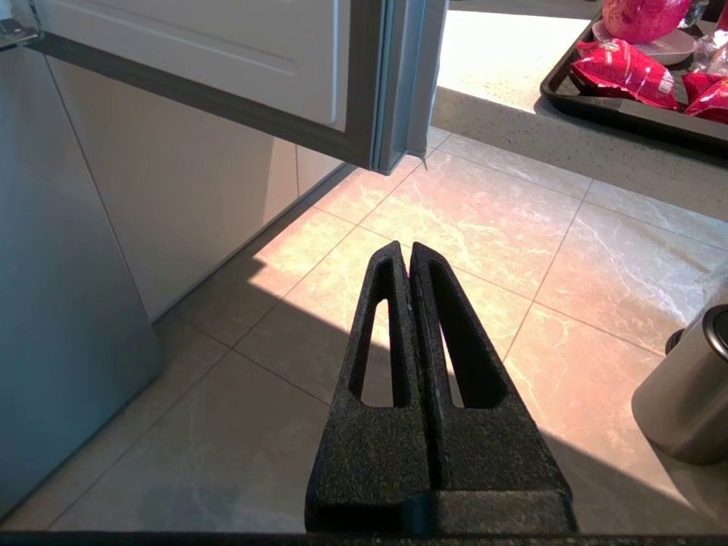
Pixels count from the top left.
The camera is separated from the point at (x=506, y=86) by 0.449 m.
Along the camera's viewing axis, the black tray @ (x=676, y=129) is 0.359 m out.
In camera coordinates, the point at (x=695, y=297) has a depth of 1.456 m.
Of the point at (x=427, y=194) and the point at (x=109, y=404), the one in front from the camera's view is the point at (x=109, y=404).
